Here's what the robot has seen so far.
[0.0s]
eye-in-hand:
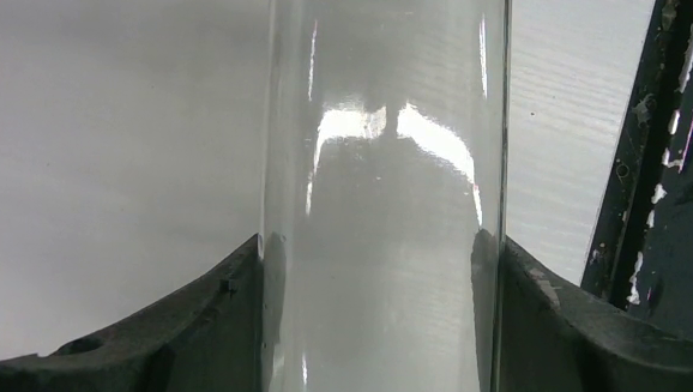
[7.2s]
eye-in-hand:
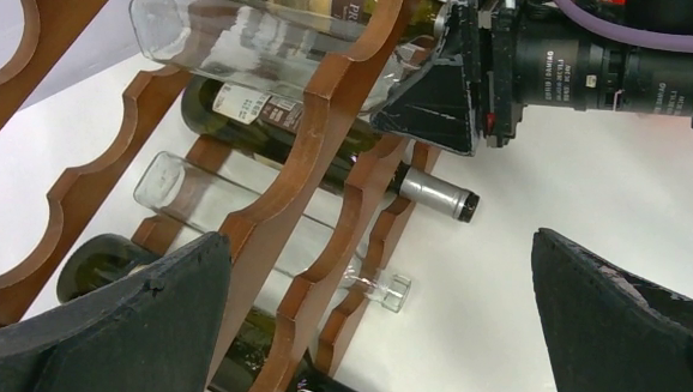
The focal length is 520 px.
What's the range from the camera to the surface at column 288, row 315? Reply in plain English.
327 millimetres, roughly.
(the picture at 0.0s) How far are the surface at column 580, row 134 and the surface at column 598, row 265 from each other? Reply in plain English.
My estimate is 62 millimetres.
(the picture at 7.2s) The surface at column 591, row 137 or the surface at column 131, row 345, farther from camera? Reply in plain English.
the surface at column 591, row 137
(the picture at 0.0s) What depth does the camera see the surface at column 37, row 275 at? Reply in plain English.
Looks like 247 millimetres.
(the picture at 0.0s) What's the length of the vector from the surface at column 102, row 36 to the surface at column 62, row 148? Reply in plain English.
That's roughly 53 millimetres.
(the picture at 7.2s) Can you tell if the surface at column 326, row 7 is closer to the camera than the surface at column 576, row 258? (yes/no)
no
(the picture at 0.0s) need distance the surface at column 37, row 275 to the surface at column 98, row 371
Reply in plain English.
About 224 millimetres apart.
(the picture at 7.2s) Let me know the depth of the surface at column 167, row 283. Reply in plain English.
Around 108 millimetres.
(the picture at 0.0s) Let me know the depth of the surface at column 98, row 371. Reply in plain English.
55 millimetres, roughly.
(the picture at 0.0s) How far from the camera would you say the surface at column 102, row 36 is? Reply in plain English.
236 millimetres, roughly.
